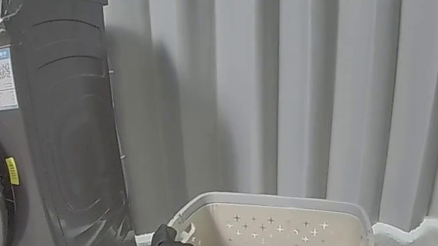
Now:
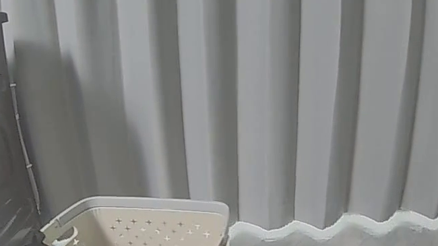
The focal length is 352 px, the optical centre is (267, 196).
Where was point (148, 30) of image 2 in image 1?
[254, 24]
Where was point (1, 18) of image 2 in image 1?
[102, 0]
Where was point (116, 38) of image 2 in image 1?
[214, 31]
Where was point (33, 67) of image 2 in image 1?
[124, 55]
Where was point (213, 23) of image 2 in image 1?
[320, 21]
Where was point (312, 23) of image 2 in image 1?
[413, 28]
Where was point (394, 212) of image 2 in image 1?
out of view
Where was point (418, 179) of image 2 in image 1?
out of view
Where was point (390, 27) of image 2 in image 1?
out of view
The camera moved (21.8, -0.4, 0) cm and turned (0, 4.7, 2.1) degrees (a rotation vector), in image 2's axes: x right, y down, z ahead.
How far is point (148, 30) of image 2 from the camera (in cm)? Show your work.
Match in image 1: (254, 24)
Lens distortion: too large to triangulate
Estimated depth: about 95.9 cm
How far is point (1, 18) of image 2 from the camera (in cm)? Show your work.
Match in image 1: (102, 0)
Lens distortion: too large to triangulate
Estimated depth: about 75.5 cm
